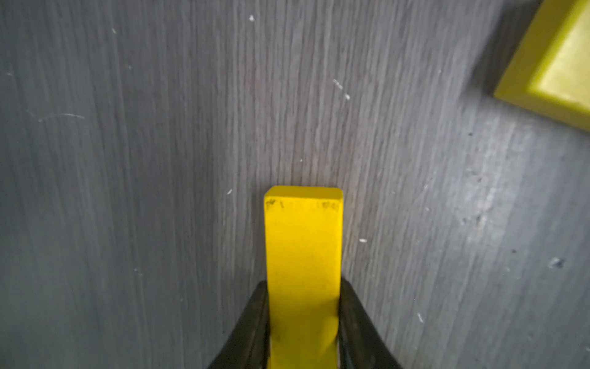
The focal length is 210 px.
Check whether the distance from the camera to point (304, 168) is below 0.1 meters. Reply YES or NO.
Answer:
YES
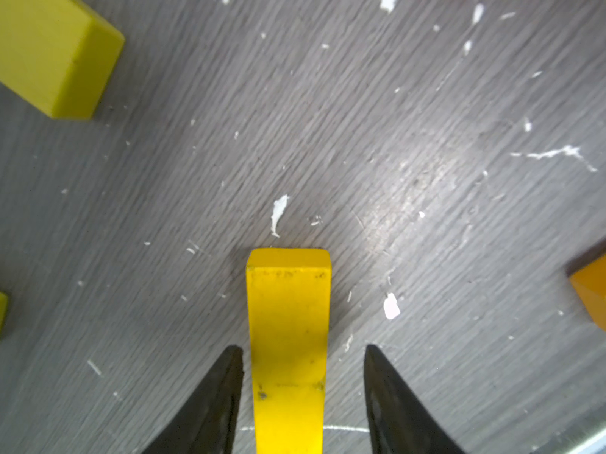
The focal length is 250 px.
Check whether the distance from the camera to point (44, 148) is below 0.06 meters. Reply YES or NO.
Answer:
NO
